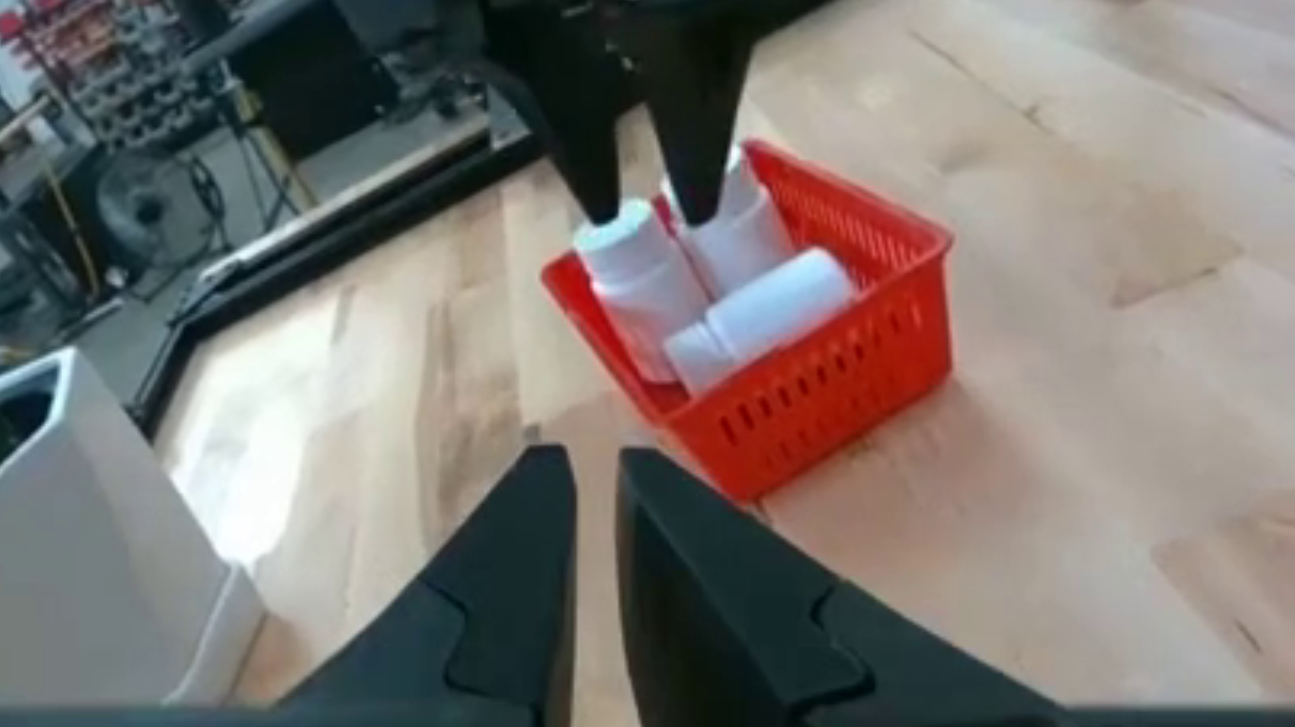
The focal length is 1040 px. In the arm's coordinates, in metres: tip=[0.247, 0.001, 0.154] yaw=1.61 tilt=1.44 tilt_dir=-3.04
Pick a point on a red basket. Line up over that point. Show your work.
Red basket: pixel (822, 392)
Spot straight below the gripper: below the image
Gap right in the image: about 0.028 m
Gap up in the image: about 0.204 m
Image right, in the arm's axes = (cos(yaw), sin(yaw)) = (cos(1.61), sin(1.61)) = (-0.039, 0.999)
Image up, in the arm's axes = (-sin(yaw), cos(yaw)) = (-0.999, -0.039)
Move = gap right * image right + gap up * image up = 0.028 * (-0.039, 0.999) + 0.204 * (-0.999, -0.039) = (-0.205, 0.020) m
Goal = tip + move = (0.247, 0.001) + (-0.205, 0.020) = (0.042, 0.021) m
Length of the move = sqrt((-0.205)^2 + 0.020^2) = 0.206 m
Lined up already (within 0.02 m)? 0.206 >= 0.02, so no
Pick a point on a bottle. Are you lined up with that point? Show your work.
Bottle: pixel (786, 302)
Spot straight below the gripper: below the image
Gap right in the image: about 0.031 m
Gap up in the image: about 0.257 m
Image right, in the arm's axes = (cos(yaw), sin(yaw)) = (cos(1.61), sin(1.61)) = (-0.039, 0.999)
Image up, in the arm's axes = (-sin(yaw), cos(yaw)) = (-0.999, -0.039)
Move = gap right * image right + gap up * image up = 0.031 * (-0.039, 0.999) + 0.257 * (-0.999, -0.039) = (-0.258, 0.021) m
Goal = tip + move = (0.247, 0.001) + (-0.258, 0.021) = (-0.011, 0.022) m
Length of the move = sqrt((-0.258)^2 + 0.021^2) = 0.259 m
Lined up (within 0.02 m)? 0.259 >= 0.02, so no
